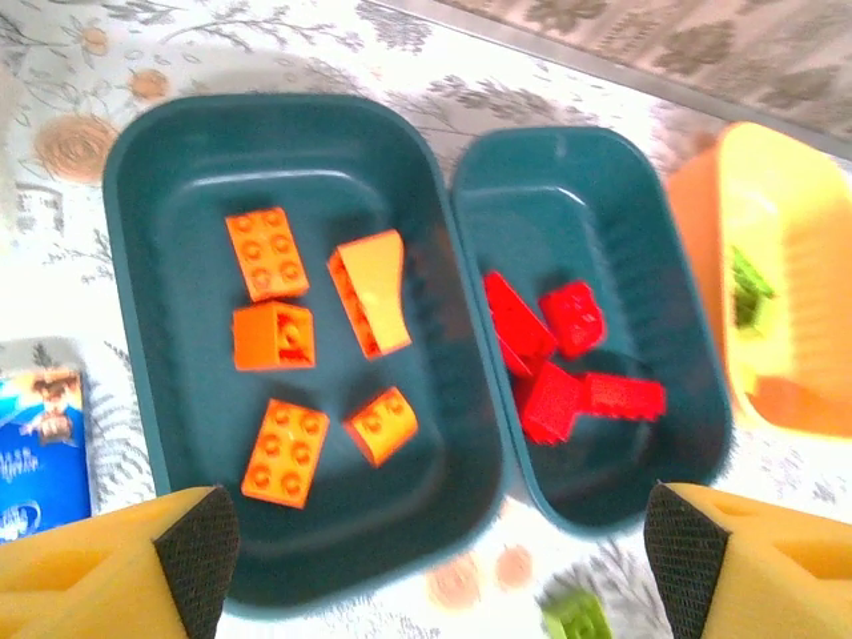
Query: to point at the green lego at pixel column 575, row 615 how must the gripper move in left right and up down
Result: Right: 8.6 cm / down: 22.7 cm
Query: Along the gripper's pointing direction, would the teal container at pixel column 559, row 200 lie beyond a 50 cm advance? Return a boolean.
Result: False
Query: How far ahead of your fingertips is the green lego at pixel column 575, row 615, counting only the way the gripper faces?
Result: 13.4 cm
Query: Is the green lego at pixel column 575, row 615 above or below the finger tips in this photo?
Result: Below
